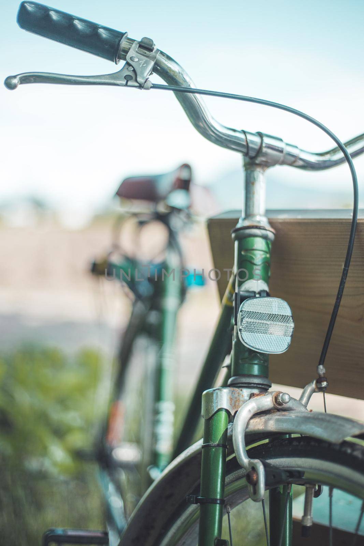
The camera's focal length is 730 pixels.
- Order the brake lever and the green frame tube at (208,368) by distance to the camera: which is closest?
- The brake lever.
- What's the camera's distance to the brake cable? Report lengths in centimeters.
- 66.2 cm.
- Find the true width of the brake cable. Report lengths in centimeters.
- 0.4 cm.
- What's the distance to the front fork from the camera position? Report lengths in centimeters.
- 62.4 cm.
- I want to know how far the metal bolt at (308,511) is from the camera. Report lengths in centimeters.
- 62.7 cm.
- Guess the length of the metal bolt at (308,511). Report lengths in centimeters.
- 4.5 cm.
